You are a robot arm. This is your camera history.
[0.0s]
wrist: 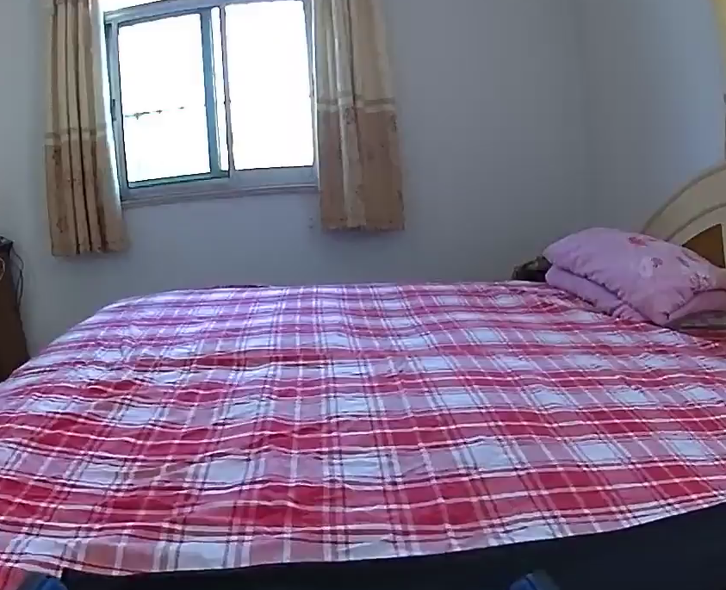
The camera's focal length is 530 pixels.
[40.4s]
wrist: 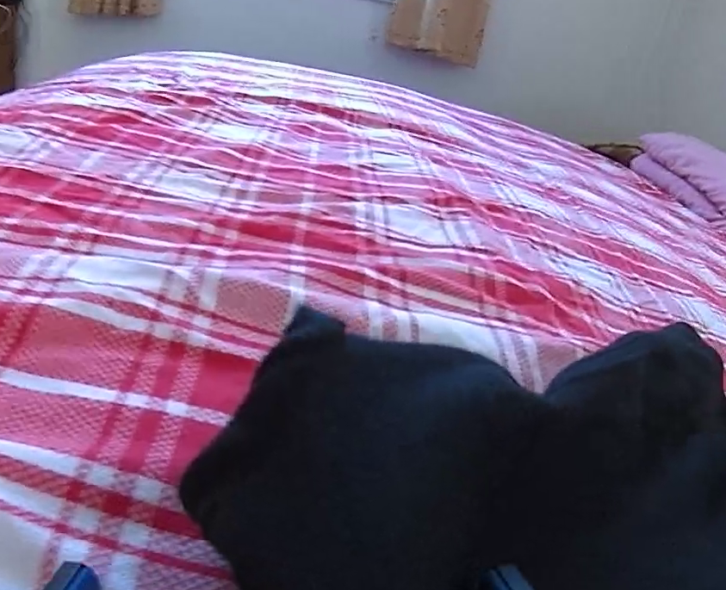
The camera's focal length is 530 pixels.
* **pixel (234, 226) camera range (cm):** 31
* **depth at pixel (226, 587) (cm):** 12
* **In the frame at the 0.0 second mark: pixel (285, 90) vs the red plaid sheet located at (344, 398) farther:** pixel (285, 90)
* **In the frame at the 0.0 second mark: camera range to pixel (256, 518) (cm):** 50
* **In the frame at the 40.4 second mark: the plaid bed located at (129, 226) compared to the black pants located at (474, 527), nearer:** black pants
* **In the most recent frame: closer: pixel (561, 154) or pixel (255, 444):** pixel (255, 444)
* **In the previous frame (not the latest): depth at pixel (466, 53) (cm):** 235
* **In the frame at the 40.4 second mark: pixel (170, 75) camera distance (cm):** 83
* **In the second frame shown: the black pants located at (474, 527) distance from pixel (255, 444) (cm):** 5
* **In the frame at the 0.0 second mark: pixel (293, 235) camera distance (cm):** 245
